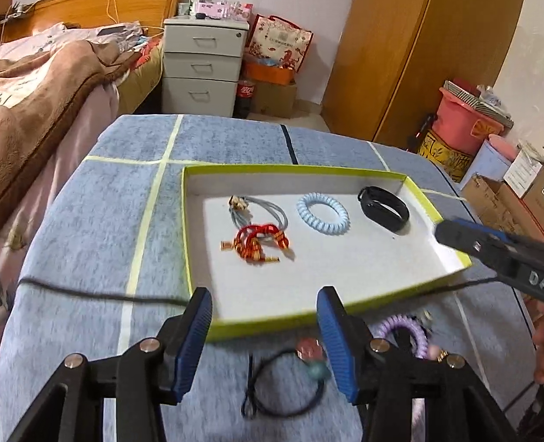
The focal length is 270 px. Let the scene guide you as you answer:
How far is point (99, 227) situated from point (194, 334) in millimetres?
169

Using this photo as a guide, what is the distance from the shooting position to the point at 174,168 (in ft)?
0.90

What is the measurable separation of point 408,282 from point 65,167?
24.64 inches

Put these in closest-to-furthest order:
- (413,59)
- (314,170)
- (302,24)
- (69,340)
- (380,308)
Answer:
(69,340) → (380,308) → (314,170) → (413,59) → (302,24)

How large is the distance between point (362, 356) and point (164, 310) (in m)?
0.14

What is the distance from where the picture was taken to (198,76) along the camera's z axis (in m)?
1.15

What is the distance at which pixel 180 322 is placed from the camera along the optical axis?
0.290 ft

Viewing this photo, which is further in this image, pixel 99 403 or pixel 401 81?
pixel 401 81

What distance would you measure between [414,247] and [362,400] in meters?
0.25

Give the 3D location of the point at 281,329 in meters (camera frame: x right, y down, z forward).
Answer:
(0.007, 0.075, 0.175)

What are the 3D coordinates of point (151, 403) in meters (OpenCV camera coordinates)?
(-0.030, 0.046, 0.051)

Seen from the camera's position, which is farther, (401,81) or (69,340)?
(401,81)

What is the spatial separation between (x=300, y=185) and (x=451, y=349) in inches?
9.13

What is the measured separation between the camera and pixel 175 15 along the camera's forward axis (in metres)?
1.16

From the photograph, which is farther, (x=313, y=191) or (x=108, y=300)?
(x=313, y=191)

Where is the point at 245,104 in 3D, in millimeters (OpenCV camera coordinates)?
(-152, -676, 1448)

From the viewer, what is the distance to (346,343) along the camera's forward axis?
0.08 meters

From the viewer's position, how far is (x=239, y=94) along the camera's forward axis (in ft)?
4.54

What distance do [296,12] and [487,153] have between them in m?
1.34

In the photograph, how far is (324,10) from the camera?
128.9 centimetres

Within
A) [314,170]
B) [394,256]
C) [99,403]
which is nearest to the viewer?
[99,403]

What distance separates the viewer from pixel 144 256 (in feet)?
0.64

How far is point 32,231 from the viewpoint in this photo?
1.077 feet
